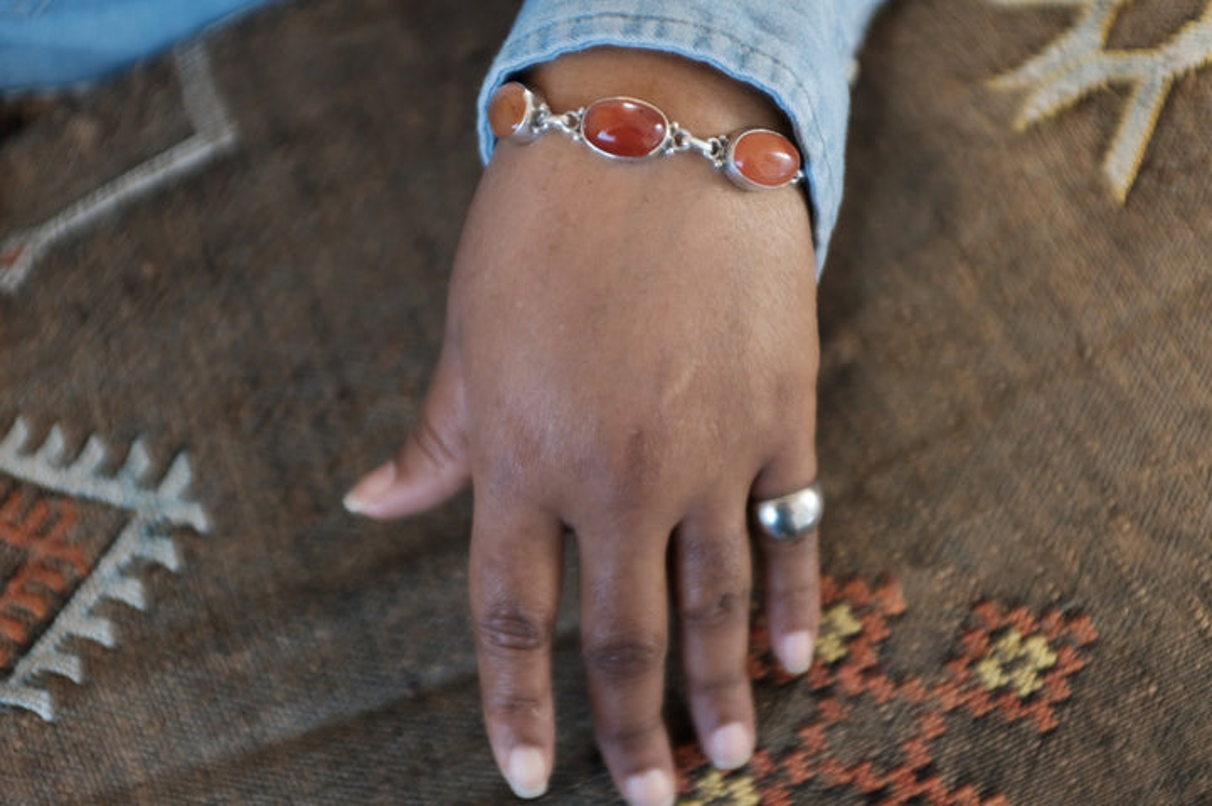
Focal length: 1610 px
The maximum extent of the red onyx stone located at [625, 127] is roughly 1.8 cm.
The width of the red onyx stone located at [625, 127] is 1.2 cm.
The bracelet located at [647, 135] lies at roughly 33.4 cm from the camera.
